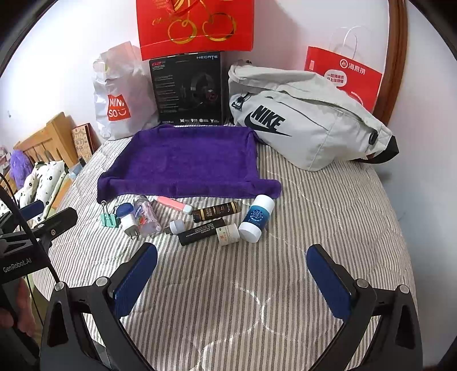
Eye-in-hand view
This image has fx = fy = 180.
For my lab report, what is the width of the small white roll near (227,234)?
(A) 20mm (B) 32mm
(B) 32mm

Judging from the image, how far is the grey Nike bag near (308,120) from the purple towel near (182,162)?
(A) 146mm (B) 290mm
(B) 290mm

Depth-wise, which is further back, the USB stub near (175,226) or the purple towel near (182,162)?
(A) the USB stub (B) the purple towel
(B) the purple towel

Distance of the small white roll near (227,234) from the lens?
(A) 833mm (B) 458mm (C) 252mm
(C) 252mm

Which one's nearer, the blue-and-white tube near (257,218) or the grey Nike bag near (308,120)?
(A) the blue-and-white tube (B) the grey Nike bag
(A) the blue-and-white tube

